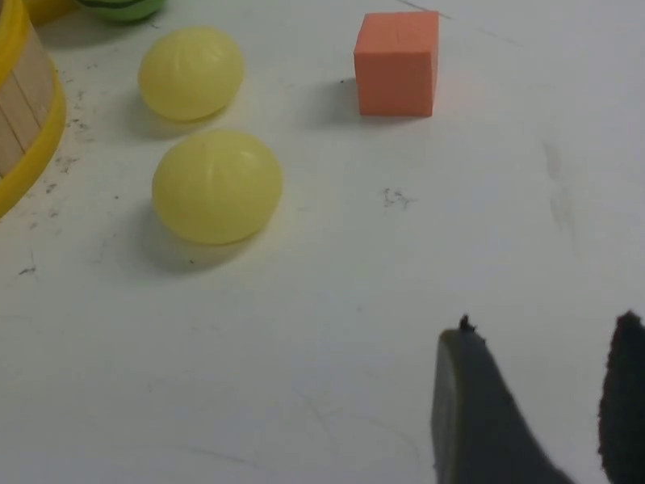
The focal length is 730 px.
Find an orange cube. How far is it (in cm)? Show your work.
Position in the image: (395, 48)
Endpoints: (396, 12), (396, 115)
Size in the image = 115 − 12 = 103 px
Actual size ≈ 4.7 cm
Distance from the camera = focal length × actual size ÷ size in the image = 730 × 4.7 ÷ 103 = 33.3 cm
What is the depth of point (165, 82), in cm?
35.1
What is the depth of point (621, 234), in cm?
26.9
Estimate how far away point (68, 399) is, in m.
0.27
